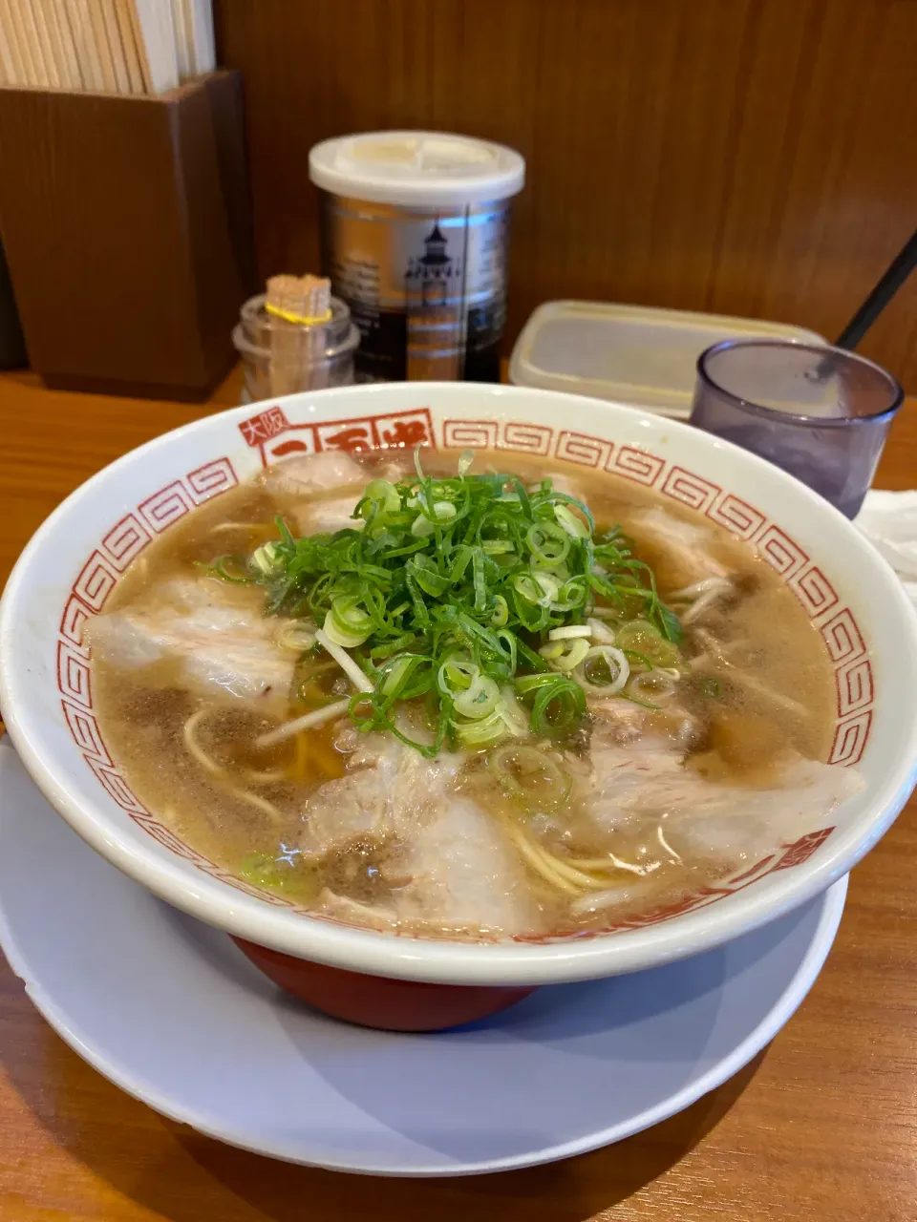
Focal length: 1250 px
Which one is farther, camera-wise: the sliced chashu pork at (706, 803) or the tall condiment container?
The tall condiment container
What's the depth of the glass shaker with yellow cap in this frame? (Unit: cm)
43.9 cm
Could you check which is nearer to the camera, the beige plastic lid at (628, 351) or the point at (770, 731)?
The point at (770, 731)
